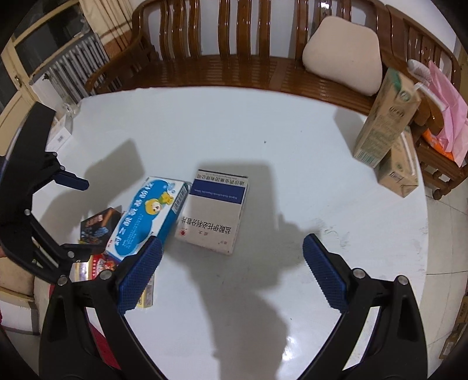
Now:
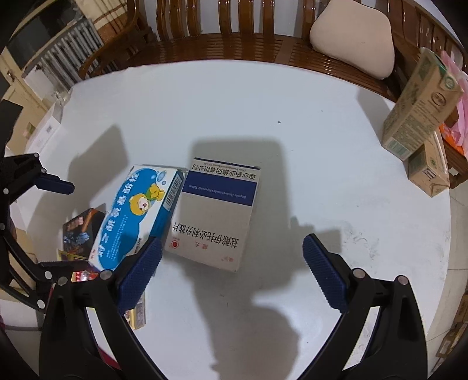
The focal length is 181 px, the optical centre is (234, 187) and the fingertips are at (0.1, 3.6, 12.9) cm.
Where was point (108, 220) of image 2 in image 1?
[125, 217]
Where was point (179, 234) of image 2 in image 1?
[186, 225]
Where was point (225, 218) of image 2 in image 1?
[221, 213]
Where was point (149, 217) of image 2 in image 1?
[160, 217]
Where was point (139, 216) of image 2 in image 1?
[152, 215]
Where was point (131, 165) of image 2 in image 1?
[146, 176]
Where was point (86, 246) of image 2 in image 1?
[104, 238]
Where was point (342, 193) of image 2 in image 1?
[317, 196]
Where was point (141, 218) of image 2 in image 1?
[154, 216]
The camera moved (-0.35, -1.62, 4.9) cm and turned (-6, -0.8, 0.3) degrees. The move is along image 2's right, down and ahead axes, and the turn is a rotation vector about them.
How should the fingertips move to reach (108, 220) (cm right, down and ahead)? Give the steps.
Same point in image 1: (125, 217)
Lens distortion: too large to triangulate
Depth: about 13.3 cm
Right of the camera: about -11.5 cm
Down from the camera: about 3.0 cm
Offset = (right, down, depth) - fingertips = (-11.5, 3.0, 13.3) - (0.1, 3.6, 12.9) = (-11.6, -0.6, 0.4) cm
Between the fingers? no
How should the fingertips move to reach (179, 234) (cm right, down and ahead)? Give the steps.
Same point in image 1: (186, 225)
Lens distortion: small
Corrected for the turn = (186, 225) rotated by (6, 0.8, -0.3) degrees = (190, 206)
Shift in y = 206 - 234 = -28 px
Pixels from centre = 206 - 187 = 19 px
Depth = (focal length * move down - pixels from centre * move ahead) / shift = (181 * (-1.62) - 19 * 4.9) / (-28) = (-293.22 - 93.1) / (-28) = -386.32 / (-28) = 13.8 cm
Right of the camera: about -4.4 cm
Down from the camera: about 3.8 cm
Offset = (right, down, depth) - fingertips = (-4.4, 3.8, 13.8) - (0.1, 3.6, 12.9) = (-4.5, 0.2, 0.9) cm
Between the fingers? maybe
